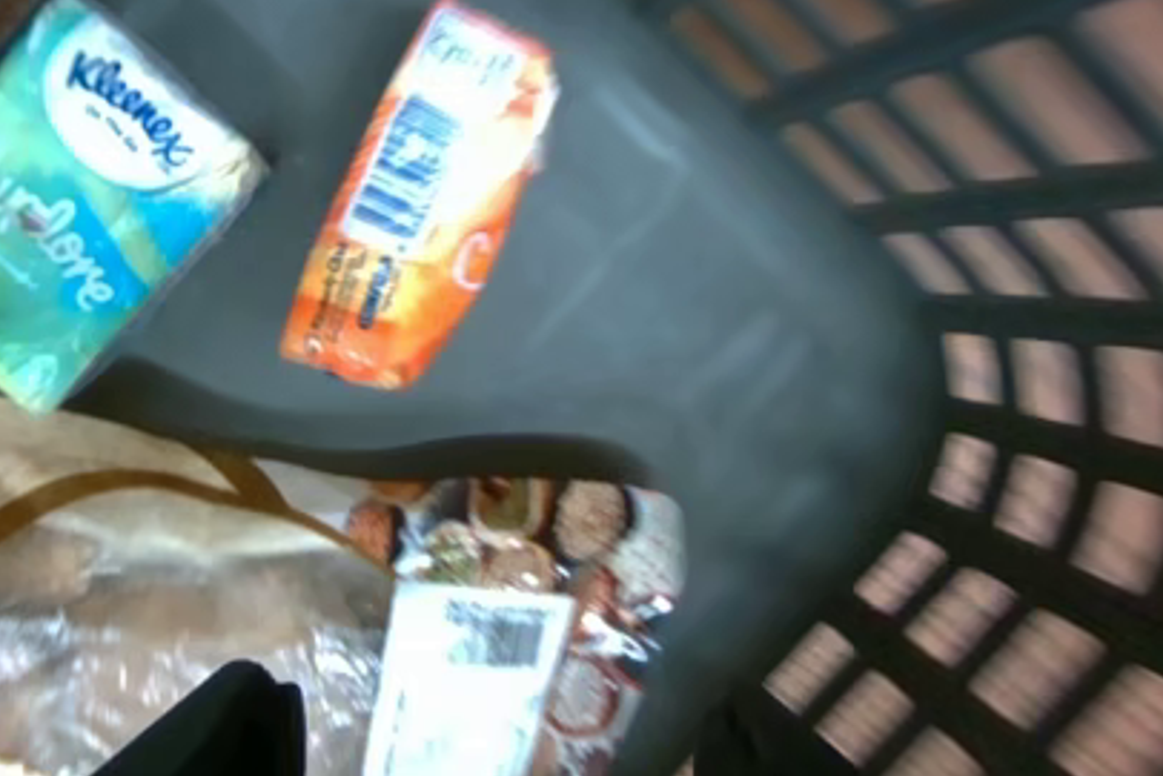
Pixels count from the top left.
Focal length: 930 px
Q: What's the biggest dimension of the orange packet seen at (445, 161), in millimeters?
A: 71 mm
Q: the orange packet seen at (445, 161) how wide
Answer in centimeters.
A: 3.2 cm
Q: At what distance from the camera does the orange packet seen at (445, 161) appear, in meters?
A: 0.173 m
